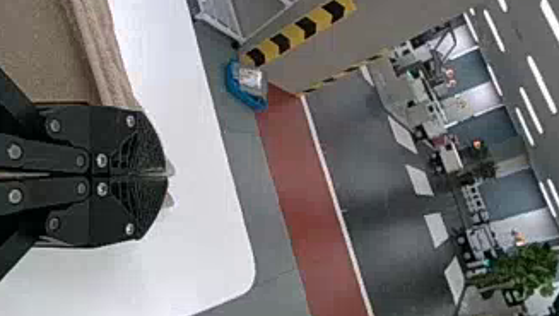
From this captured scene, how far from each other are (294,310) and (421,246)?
3.80m

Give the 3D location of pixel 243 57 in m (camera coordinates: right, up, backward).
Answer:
(-0.231, 0.652, -2.440)

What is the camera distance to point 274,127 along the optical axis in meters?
2.54

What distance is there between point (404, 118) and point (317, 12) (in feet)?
19.86

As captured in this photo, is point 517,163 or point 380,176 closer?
point 380,176

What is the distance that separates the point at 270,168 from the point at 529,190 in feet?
46.30

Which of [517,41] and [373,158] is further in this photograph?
[517,41]

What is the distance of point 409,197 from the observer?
5.64 m

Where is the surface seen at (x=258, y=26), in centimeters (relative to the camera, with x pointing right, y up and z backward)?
(-12.7, 82.7, -237.1)

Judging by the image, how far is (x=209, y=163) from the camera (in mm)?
457

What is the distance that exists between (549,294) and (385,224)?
5291 millimetres

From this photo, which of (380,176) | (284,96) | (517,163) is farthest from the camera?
(517,163)

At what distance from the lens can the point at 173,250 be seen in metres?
0.36

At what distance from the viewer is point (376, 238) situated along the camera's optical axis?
3573 mm

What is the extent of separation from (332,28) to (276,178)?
3.238 ft

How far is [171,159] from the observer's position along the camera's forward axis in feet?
1.33

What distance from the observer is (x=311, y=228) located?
2.45 metres

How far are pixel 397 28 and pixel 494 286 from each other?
6.83 m

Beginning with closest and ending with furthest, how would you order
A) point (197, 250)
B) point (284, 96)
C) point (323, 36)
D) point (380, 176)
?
point (197, 250) → point (323, 36) → point (284, 96) → point (380, 176)

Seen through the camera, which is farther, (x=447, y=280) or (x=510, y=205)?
(x=510, y=205)

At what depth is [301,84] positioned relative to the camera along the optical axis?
2.91 m

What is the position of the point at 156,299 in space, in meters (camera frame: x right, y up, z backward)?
(-0.108, -0.125, -0.323)

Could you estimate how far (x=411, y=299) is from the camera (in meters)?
3.79
